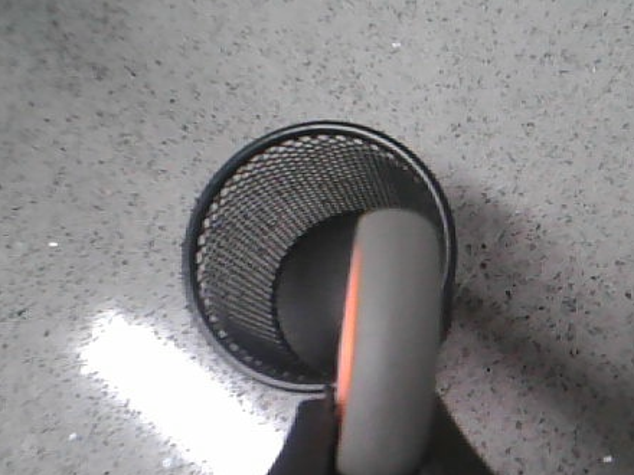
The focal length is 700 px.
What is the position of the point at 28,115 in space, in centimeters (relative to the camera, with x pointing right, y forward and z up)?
(-14.6, 37.6, 6.1)

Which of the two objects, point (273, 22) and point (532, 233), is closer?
point (532, 233)

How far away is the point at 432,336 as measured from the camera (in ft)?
0.274

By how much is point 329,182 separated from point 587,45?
14.6cm

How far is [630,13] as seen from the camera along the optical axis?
32.7 centimetres

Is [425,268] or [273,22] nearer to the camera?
[425,268]

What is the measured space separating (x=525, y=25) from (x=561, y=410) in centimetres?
18.1

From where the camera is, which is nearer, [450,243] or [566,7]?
[450,243]

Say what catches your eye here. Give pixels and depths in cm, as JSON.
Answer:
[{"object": "bucket", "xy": [239, 256], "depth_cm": 27.5}]

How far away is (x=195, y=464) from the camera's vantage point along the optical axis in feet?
1.023

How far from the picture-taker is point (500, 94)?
32.9 cm

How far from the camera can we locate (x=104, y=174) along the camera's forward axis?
1.175 ft

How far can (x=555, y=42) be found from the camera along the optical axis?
0.330 meters

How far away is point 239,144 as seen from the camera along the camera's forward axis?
348 millimetres

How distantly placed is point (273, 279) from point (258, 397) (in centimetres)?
5.3

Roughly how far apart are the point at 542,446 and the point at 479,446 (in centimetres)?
2.6

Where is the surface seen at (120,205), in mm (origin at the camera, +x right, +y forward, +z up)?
(-95, 352, 15)

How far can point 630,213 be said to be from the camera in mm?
302
